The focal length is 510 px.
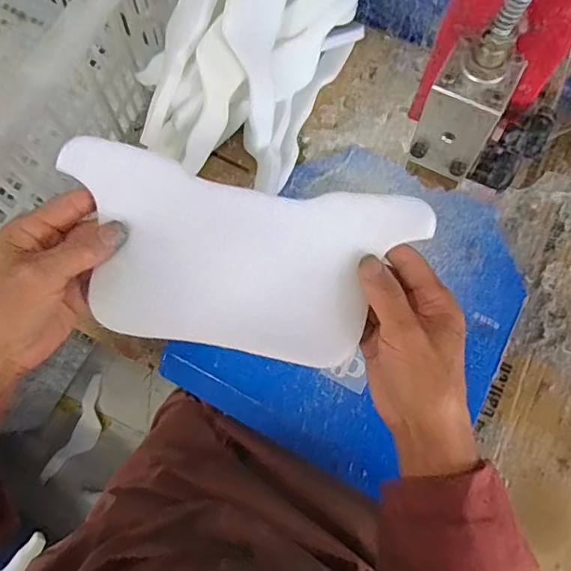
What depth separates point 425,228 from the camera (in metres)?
0.358

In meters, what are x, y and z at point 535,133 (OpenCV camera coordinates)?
(0.127, -0.077, 0.259)

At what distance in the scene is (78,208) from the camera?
1.154 ft

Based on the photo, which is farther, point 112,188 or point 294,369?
point 294,369

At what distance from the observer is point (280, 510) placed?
0.545 m

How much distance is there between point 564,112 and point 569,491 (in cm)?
40.2

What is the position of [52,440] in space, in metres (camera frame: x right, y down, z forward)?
(-0.489, 0.324, 1.072)

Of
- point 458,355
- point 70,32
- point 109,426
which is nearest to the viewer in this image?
point 458,355

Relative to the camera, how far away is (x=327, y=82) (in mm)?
602

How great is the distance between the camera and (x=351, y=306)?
35.1 centimetres

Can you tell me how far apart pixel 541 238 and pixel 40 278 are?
1.600 ft

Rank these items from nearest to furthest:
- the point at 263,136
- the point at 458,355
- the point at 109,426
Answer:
the point at 458,355, the point at 263,136, the point at 109,426

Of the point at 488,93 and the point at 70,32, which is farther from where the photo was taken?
the point at 70,32

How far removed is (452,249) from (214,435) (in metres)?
0.336

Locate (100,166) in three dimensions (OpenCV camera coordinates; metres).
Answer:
(-0.125, -0.080, 0.346)

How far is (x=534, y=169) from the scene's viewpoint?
22.66 inches

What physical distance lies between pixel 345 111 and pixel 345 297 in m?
0.323

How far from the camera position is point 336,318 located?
1.147 ft

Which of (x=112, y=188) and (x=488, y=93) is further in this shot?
(x=112, y=188)

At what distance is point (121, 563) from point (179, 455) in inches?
5.79

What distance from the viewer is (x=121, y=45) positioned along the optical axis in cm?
58.4

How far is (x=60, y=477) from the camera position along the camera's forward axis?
105.2 centimetres

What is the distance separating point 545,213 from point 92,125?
521mm
